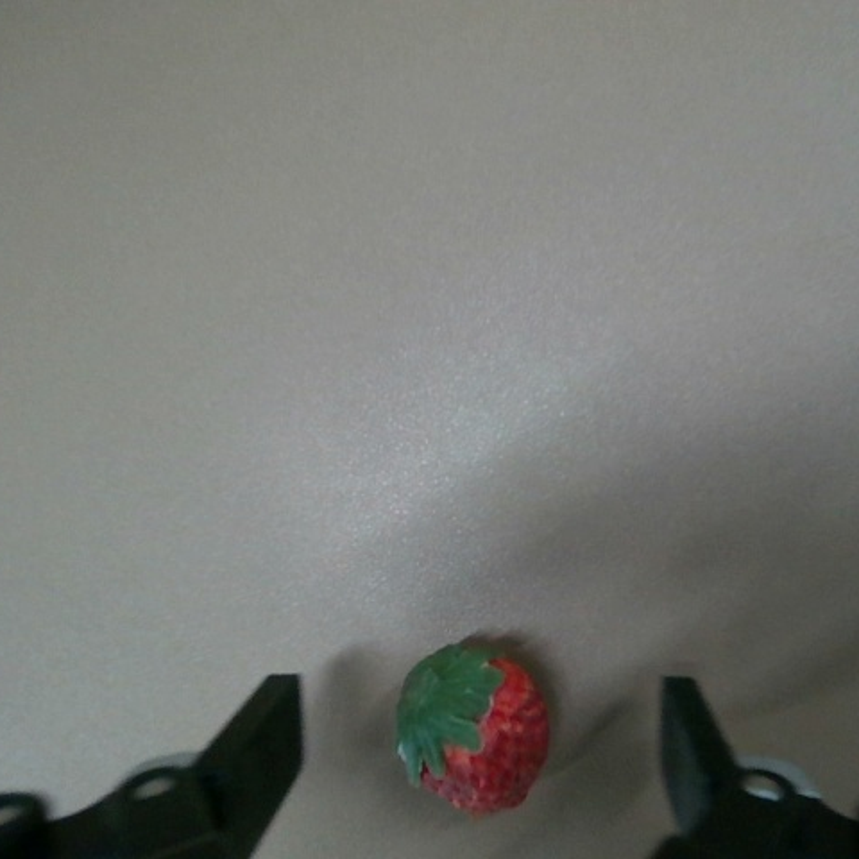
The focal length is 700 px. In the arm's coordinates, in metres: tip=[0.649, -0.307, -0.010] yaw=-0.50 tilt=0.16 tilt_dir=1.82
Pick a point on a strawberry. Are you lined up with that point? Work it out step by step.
Strawberry: at (473, 732)
Where the gripper would land: (481, 699)
Error right in the image ≈ 0.001 m
Error up in the image ≈ 0.000 m
Image right, in the arm's axes = (cos(yaw), sin(yaw)) = (cos(-0.50), sin(-0.50)) = (0.878, -0.479)
Image up, in the arm's axes = (-sin(yaw), cos(yaw)) = (0.479, 0.878)
Move = error right × image right + error up × image up = 0.001 × (0.878, -0.479) + 0.000 × (0.479, 0.878) = (0.001, 0.000) m
Target = tip + move = (0.649, -0.307) + (0.001, 0.000) = (0.650, -0.307) m
Distance to move = √(0.001² + 0.000²) = 0.001 m
Lined up (within 0.02 m)? 0.001 < 0.02, so yes
